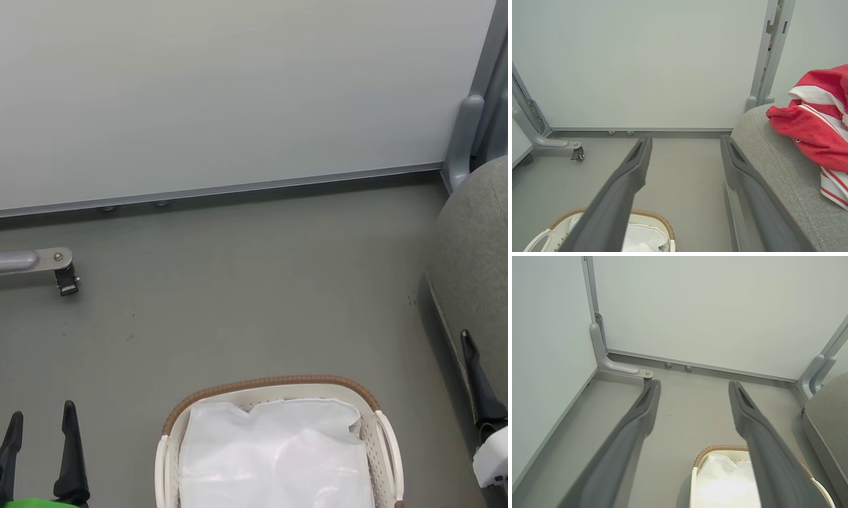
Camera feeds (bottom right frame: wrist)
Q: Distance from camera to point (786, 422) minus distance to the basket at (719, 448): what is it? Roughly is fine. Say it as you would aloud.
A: twenty-five centimetres
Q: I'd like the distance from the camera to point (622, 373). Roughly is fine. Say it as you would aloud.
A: sixty-five centimetres
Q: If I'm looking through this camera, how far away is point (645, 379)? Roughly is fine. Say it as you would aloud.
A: sixty-seven centimetres
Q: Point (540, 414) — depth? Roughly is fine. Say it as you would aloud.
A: forty-one centimetres
